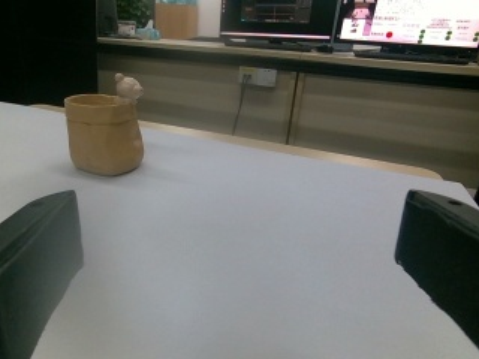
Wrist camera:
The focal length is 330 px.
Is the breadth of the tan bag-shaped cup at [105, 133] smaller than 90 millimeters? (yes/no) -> yes
